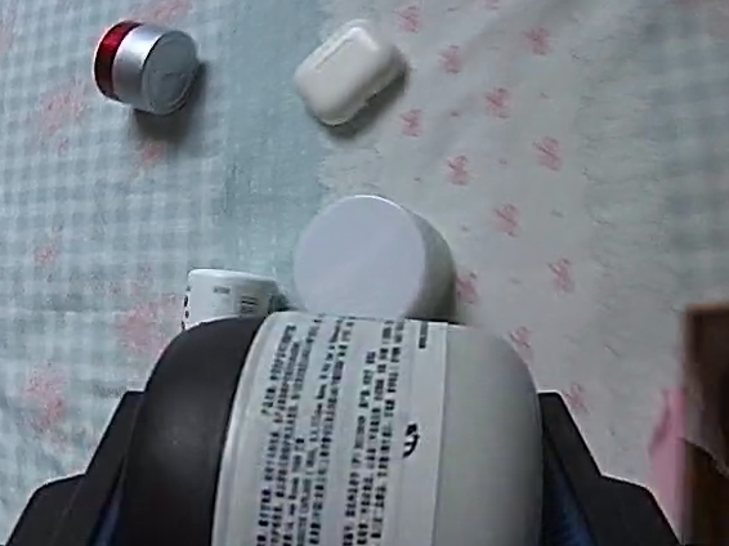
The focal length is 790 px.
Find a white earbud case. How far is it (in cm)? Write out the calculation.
Location: (348, 74)
Opposite edges: (306, 108), (384, 40)
Span in pixels = sqrt((384 - 306)**2 + (108 - 40)**2) = 103 px
Actual span ~ 5.6 cm
Depth = focal length * actual span / span in pixels = 790 * 5.6 / 103 = 43.0 cm
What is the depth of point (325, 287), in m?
0.378
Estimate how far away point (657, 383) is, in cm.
33.9
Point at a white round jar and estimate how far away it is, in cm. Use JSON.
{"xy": [372, 259], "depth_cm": 36.9}
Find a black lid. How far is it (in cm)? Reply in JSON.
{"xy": [180, 504], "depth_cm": 8.3}
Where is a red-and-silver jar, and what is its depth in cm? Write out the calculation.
Location: (150, 70)
Opposite edges: (96, 45), (194, 87)
Span in pixels = sqrt((194 - 96)**2 + (87 - 45)**2) = 107 px
Actual span ~ 6.6 cm
Depth = focal length * actual span / span in pixels = 790 * 6.6 / 107 = 48.7 cm
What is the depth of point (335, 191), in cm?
42.9
